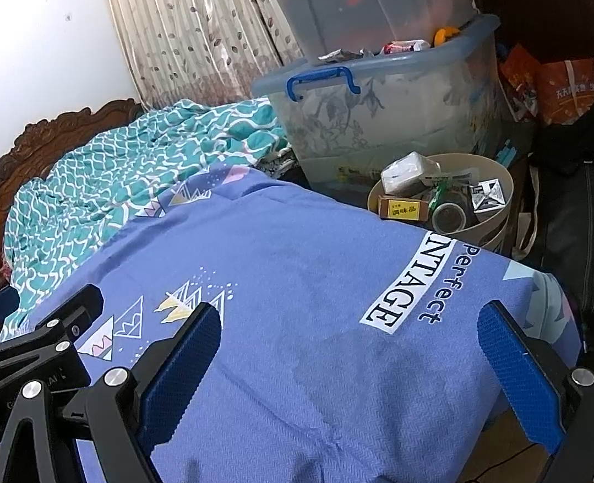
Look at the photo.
depth to the round beige trash bin: 14.9 inches.
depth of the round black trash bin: Not in frame.
yellow-labelled box position in the image: 401,208
